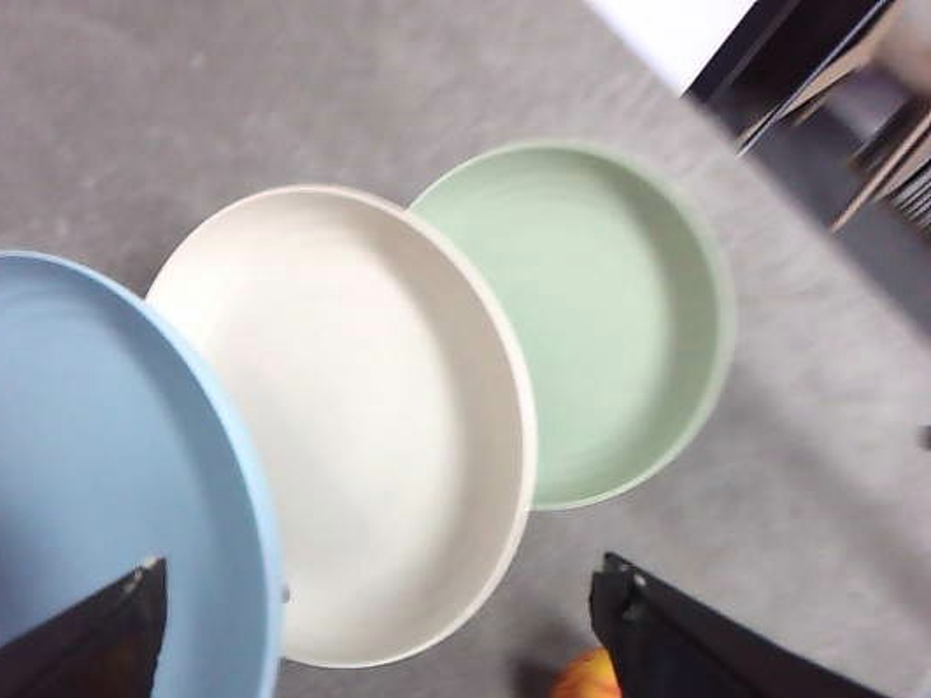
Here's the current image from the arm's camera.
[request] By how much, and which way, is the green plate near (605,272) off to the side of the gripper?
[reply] Right by 4.7 in.
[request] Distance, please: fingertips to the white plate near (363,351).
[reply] About 8.3 in.
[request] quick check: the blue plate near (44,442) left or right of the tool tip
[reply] Left.
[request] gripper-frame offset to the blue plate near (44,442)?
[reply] Left by 4.8 in, down by 1.4 in, forward by 5.9 in.
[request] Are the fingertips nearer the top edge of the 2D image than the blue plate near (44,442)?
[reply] No.
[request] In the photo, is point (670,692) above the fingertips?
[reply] No.
